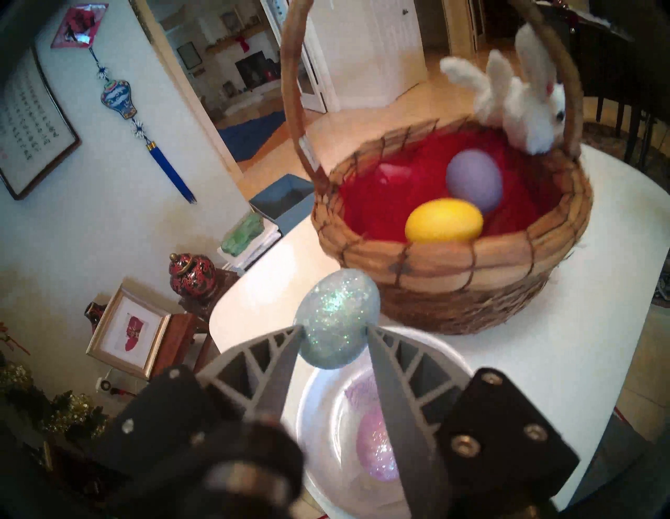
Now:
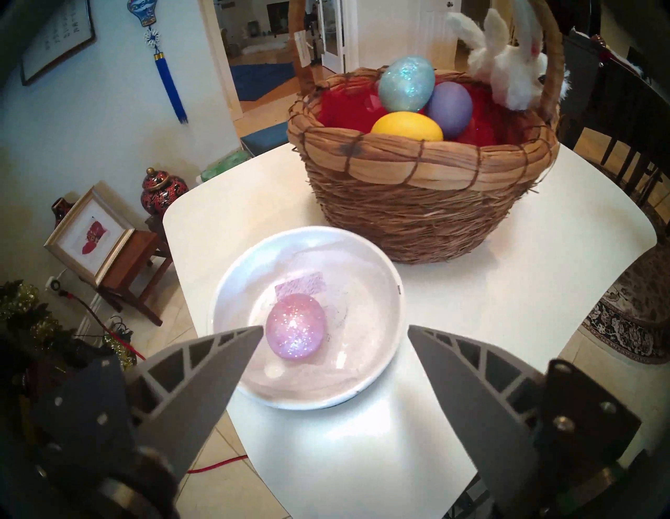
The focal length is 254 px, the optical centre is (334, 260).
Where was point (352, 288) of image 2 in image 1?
hidden
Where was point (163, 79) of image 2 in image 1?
[162, 167]
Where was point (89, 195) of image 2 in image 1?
[119, 294]
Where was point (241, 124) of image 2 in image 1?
[245, 186]
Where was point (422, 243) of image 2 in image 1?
[482, 319]
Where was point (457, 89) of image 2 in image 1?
[480, 158]
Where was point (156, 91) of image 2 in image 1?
[159, 179]
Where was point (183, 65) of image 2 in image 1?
[177, 149]
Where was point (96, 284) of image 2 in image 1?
[147, 376]
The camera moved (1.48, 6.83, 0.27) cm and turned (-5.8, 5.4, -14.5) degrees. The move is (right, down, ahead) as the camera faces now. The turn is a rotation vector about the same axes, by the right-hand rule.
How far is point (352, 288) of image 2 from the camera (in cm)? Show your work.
In image 1: hidden, so can't triangulate
Estimated depth ≈ 21.9 cm
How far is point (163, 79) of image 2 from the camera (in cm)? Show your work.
In image 1: (162, 167)
Lens distortion: too large to triangulate
Estimated depth ≈ 93.6 cm
